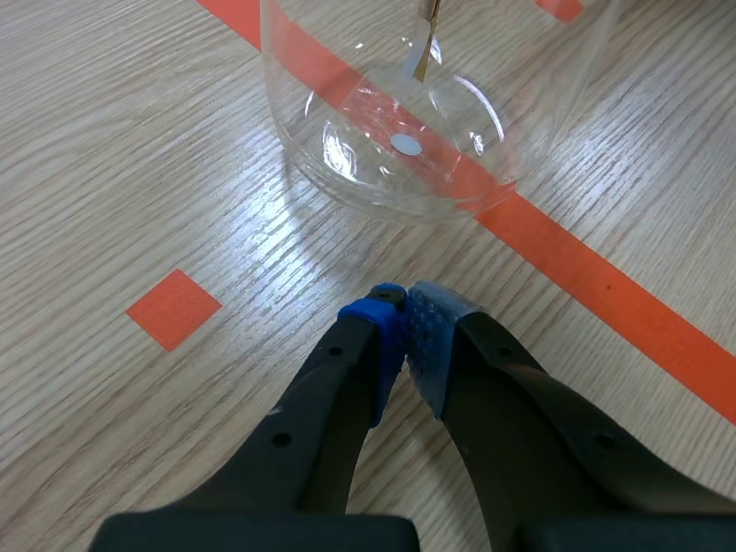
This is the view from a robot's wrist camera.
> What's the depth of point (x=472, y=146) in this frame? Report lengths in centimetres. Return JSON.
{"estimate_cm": 16.7}
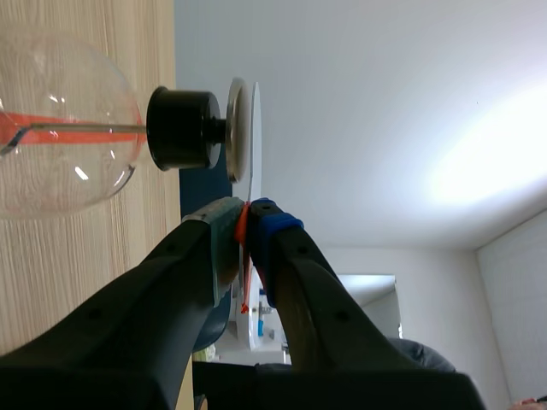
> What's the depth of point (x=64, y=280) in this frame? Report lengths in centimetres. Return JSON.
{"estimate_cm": 26.2}
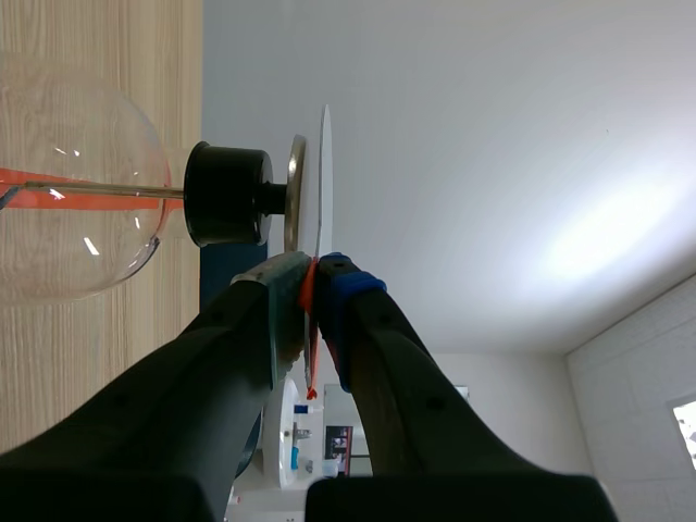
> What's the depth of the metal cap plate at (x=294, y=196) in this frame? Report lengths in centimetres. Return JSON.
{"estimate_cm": 14.9}
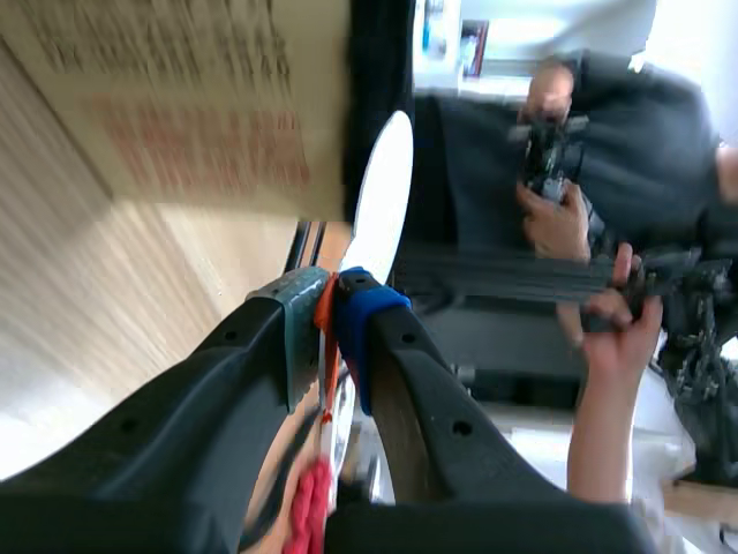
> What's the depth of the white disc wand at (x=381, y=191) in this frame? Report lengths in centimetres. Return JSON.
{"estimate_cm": 14.1}
